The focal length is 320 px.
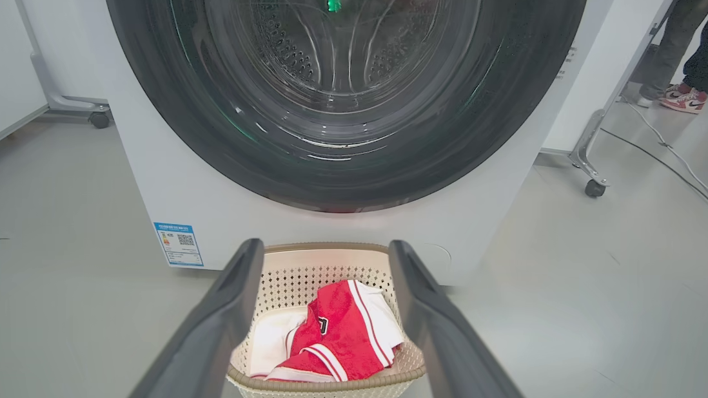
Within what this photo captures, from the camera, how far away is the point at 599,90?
3.210ft

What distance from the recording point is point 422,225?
532mm

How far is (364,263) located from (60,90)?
108.2cm

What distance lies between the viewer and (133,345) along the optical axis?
16.28 inches

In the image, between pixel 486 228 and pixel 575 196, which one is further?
pixel 575 196

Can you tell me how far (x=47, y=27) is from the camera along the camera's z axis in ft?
2.599

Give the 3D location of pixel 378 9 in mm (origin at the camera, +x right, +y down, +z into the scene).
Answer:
(29, -221, 379)

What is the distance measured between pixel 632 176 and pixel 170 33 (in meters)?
1.471

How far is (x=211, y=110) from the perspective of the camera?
383 millimetres

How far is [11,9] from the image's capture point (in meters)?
0.740

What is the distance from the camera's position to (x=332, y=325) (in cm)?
42.8

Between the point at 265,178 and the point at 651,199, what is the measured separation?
4.149 ft

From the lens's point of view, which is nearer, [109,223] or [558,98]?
[558,98]

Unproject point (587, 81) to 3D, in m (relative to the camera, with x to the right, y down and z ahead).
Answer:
(0.684, -0.344, 0.964)

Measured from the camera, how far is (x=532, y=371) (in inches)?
20.62

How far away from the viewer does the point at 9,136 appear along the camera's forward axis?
2.545 feet

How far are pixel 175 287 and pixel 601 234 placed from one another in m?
1.042

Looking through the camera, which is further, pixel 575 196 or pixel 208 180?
pixel 575 196

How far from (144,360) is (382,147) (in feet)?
1.448

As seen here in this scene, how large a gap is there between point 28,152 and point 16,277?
471 millimetres

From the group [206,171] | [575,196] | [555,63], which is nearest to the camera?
[555,63]

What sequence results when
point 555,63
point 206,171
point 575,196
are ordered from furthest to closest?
point 575,196, point 206,171, point 555,63

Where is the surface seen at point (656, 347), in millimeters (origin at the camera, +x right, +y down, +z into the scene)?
(592, 290, 607)
